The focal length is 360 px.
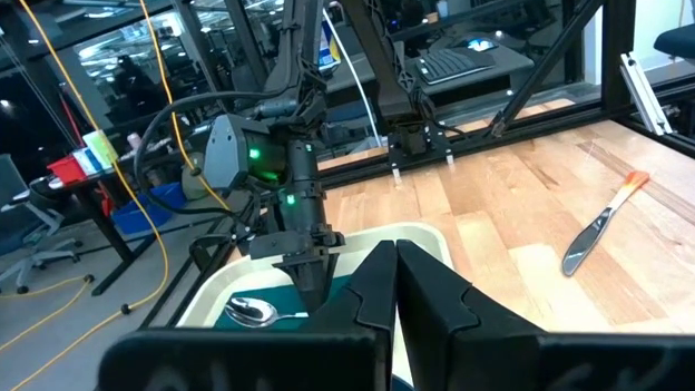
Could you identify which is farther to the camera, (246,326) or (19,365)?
(19,365)

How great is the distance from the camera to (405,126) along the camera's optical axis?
2.328 feet

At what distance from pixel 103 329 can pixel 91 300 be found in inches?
20.85

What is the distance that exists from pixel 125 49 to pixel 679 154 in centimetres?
408.7

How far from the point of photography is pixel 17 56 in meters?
3.263

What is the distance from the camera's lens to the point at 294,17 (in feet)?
1.413

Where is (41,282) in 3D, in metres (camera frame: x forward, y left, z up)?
(3.164, 2.683, -0.763)

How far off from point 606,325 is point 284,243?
0.993 ft

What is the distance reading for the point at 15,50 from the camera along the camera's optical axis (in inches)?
127.89

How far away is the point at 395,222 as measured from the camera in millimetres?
574

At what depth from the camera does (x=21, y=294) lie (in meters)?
3.044

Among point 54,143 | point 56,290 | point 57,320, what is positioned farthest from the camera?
point 54,143

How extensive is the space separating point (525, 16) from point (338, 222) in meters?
3.567

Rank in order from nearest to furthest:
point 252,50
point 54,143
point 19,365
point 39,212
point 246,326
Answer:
point 246,326 < point 252,50 < point 19,365 < point 39,212 < point 54,143

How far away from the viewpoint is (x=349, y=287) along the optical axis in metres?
0.075

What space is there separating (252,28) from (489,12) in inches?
114.24

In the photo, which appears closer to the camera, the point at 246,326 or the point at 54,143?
the point at 246,326

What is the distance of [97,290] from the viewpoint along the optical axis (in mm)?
2682

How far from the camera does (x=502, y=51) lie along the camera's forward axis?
3.623 feet

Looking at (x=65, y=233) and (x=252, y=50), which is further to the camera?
(x=65, y=233)

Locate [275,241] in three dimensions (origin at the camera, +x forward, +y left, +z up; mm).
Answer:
(355, 70, -45)

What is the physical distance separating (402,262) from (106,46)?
13.896 feet

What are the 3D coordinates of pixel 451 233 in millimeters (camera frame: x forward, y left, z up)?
(503, -146, -53)
